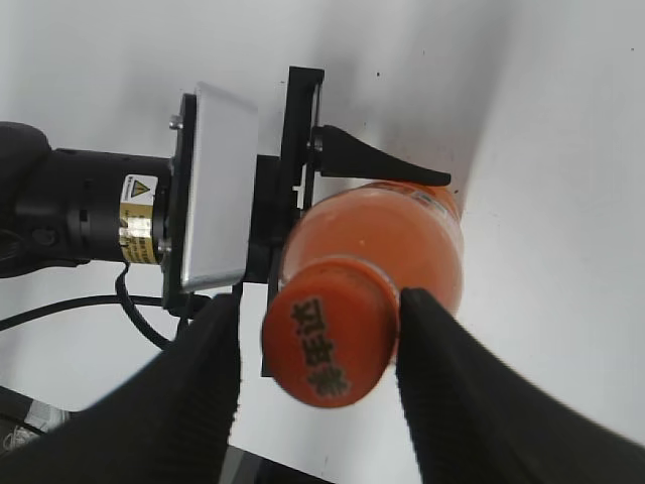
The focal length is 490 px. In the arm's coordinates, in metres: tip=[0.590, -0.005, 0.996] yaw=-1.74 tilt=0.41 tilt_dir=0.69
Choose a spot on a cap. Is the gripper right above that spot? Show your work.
Cap: pixel (328, 343)
Spot straight below the gripper: (320, 328)
Gap right in the picture ≈ 0.007 m
Gap up in the picture ≈ 0.004 m
Picture right, in the arm's axes = (cos(yaw), sin(yaw)) = (cos(-1.74), sin(-1.74)) = (-0.168, -0.986)
Picture up, in the arm's axes = (-sin(yaw), cos(yaw)) = (0.986, -0.168)
Move = gap right · picture right + gap up · picture up = 0.007 · (-0.168, -0.986) + 0.004 · (0.986, -0.168) = (0.003, -0.008) m
Target = tip + move = (0.590, -0.005) + (0.003, -0.008) = (0.593, -0.013) m
Distance to move = √(0.003² + (-0.008)²) = 0.009 m
Lined up (within 0.02 m)? 0.009 < 0.02, so yes
